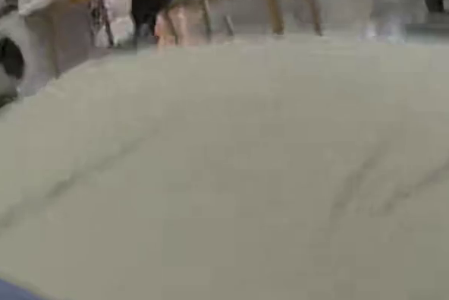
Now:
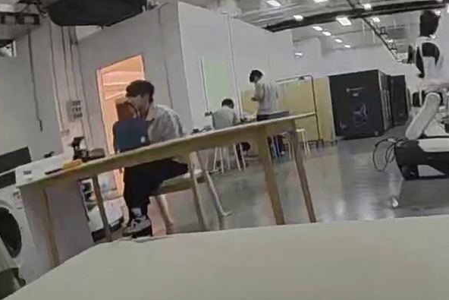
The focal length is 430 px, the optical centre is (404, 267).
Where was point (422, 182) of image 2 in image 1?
[446, 17]
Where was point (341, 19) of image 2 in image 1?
out of view
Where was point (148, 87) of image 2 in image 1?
out of view
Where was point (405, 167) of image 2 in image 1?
out of view
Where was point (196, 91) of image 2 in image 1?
out of view
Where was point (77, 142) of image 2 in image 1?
out of view
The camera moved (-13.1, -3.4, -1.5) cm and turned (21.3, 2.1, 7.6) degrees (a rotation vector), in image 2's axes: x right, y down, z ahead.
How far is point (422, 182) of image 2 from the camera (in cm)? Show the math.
Match in image 1: (446, 17)
Lens distortion: too large to triangulate
Estimated depth ≈ 386.7 cm
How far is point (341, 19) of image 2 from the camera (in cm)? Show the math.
Match in image 1: out of view, so can't triangulate
Estimated depth ≈ 713.9 cm
